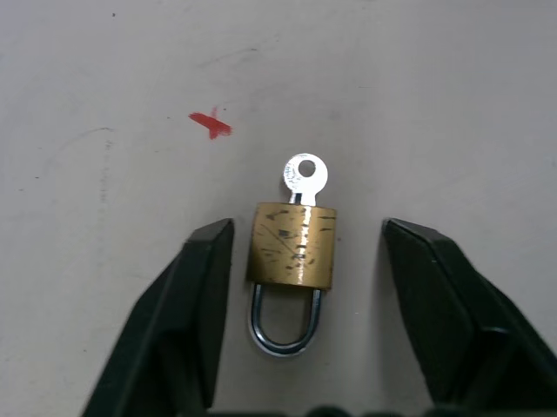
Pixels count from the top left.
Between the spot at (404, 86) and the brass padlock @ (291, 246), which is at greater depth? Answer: The spot at (404, 86)
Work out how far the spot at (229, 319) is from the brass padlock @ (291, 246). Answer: 2.8 cm
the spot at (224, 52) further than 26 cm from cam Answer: No
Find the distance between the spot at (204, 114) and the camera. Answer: 11.6 cm
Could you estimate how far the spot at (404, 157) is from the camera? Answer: 10.8 cm
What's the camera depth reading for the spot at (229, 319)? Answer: 9.7 cm
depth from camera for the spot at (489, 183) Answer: 10.4 cm
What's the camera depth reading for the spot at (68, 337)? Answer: 9.8 cm
